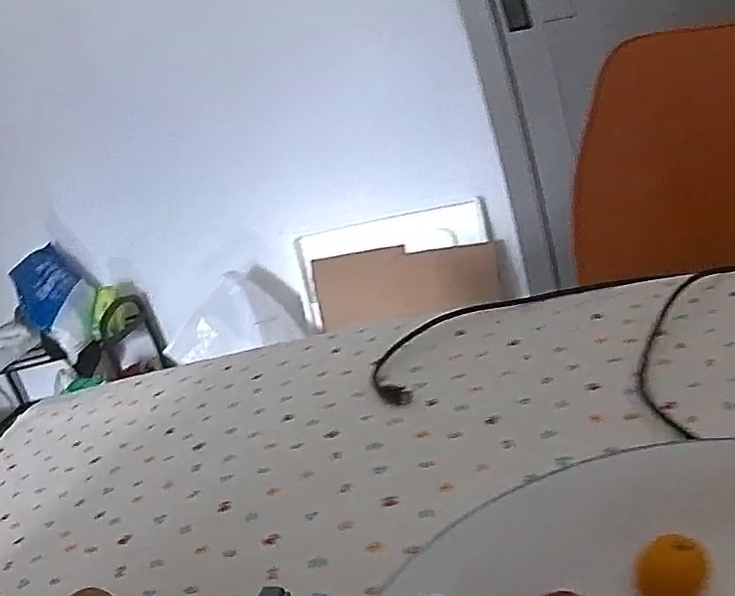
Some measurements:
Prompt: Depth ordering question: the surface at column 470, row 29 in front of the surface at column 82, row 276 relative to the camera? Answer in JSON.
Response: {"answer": true}

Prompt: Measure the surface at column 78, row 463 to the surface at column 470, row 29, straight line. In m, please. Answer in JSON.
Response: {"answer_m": 1.36}

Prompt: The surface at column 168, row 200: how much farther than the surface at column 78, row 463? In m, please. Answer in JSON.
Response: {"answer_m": 1.42}

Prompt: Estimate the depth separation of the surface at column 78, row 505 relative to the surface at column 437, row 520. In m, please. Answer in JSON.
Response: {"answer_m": 0.11}

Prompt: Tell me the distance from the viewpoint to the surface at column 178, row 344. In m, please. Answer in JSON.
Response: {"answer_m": 1.76}

